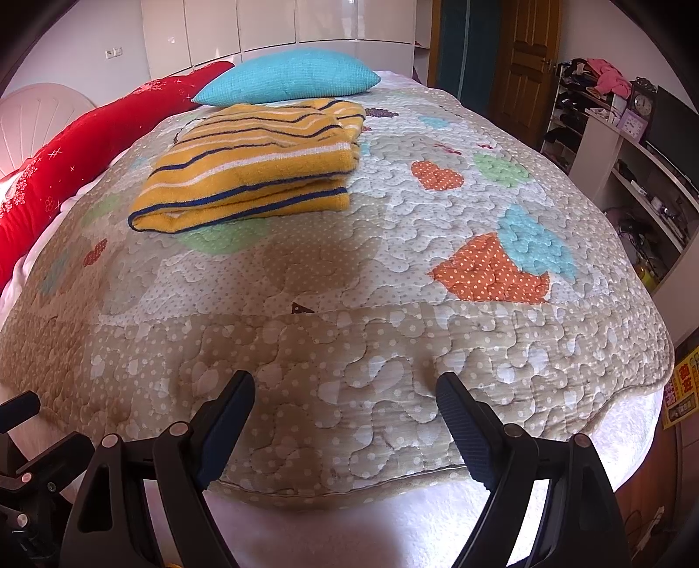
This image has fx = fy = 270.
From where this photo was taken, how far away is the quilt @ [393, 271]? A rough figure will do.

17 centimeters

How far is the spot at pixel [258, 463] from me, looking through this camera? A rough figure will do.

10 centimeters

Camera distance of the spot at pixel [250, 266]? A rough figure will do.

17 centimeters

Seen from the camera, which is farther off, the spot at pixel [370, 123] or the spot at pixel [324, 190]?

the spot at pixel [370, 123]

